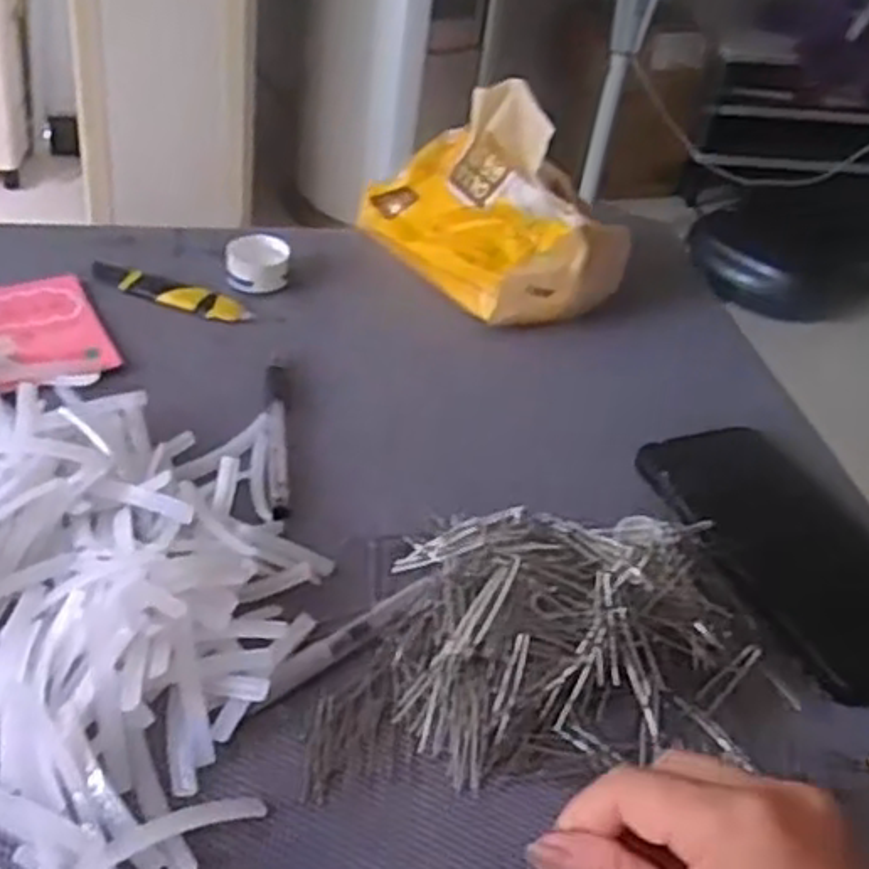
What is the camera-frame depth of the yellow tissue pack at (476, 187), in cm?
65.4
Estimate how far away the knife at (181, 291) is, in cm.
62.6
